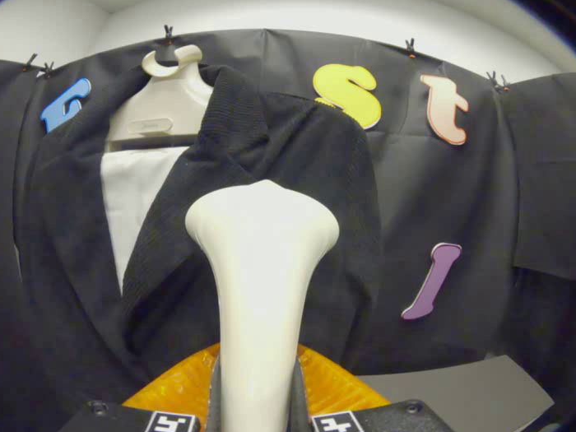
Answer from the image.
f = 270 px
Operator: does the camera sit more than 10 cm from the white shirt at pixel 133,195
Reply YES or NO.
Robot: YES.
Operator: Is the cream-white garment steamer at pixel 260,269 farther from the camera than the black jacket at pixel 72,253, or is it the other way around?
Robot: The black jacket.
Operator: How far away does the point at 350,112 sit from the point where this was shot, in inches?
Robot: ~26.0 in.
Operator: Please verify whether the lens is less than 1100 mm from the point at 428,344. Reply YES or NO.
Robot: YES.
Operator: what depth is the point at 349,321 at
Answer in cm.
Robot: ~21.4 cm.
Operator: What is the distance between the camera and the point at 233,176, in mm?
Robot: ~193 mm.
